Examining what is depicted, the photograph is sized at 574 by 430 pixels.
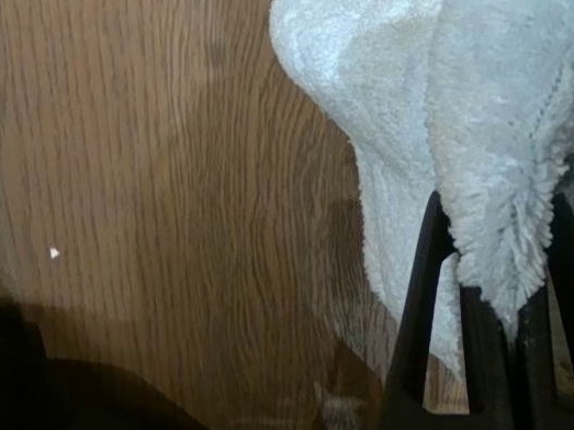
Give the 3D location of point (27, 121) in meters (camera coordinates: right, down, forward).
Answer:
(-0.162, -0.061, 0.501)

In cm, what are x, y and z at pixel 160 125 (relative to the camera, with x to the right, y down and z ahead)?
(-7.8, -5.8, 48.3)

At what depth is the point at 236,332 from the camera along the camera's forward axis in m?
0.54

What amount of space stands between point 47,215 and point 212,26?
180 millimetres

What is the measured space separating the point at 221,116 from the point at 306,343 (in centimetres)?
17.5

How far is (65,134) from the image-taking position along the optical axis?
0.50 meters

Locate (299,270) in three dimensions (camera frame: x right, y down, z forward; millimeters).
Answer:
(10, 38, 505)

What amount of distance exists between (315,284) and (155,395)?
162 mm

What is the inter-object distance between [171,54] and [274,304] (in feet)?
0.60

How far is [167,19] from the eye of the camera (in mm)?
454

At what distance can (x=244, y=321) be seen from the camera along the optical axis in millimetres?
531

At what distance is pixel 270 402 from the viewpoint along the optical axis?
55.5cm

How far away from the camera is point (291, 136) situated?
18.40 inches

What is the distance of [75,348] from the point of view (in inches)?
22.34

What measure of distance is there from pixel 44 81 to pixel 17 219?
10.3cm

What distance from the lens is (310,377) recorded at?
53.9 centimetres

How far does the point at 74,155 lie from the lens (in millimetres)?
504

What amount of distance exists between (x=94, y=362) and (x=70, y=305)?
0.05 meters
